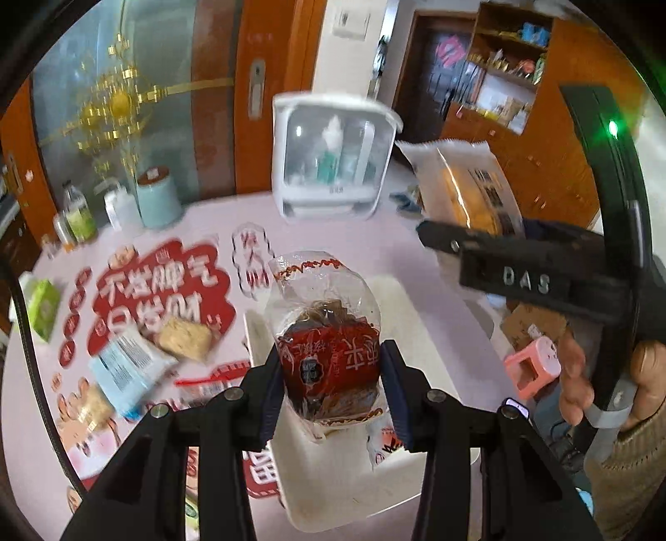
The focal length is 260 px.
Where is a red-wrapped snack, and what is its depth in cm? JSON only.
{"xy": [322, 312], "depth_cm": 10.6}
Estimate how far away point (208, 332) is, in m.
0.362
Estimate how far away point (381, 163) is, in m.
0.536
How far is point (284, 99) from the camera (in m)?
0.404
